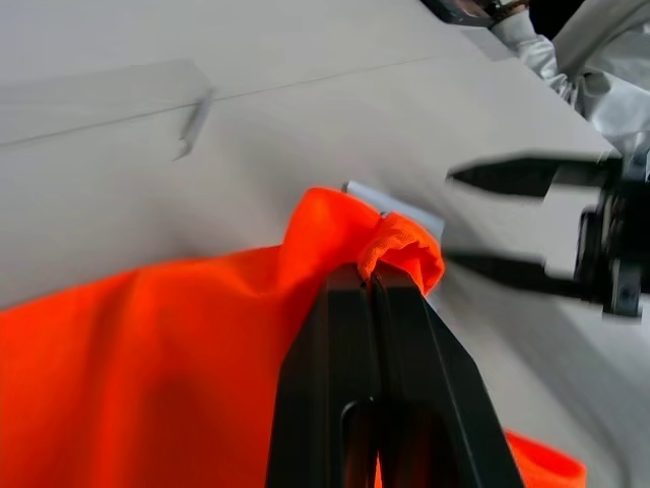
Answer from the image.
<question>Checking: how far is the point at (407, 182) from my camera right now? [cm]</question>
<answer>24.5 centimeters</answer>
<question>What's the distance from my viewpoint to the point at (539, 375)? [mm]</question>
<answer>202 millimeters</answer>
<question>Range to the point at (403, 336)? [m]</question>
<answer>0.065 meters</answer>
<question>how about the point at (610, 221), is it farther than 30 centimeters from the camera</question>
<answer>No</answer>
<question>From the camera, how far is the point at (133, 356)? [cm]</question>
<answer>11.3 centimeters</answer>
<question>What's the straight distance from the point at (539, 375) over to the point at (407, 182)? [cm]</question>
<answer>12.7 centimeters</answer>
